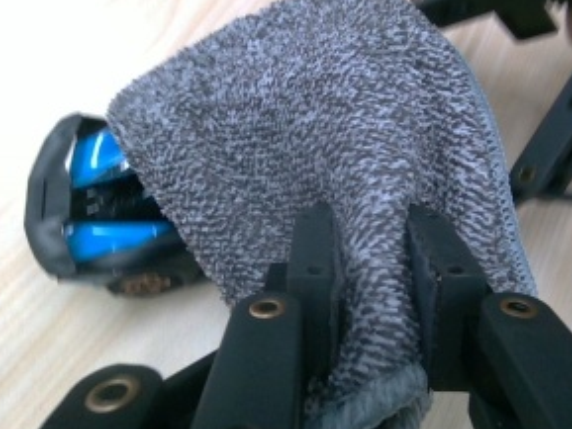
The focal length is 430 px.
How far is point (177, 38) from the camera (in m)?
0.230
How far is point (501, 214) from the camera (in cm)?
9.8
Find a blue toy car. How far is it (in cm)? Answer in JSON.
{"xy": [103, 240], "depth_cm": 14.1}
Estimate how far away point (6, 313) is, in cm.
16.0
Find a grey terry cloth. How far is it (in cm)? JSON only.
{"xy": [319, 105], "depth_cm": 11.5}
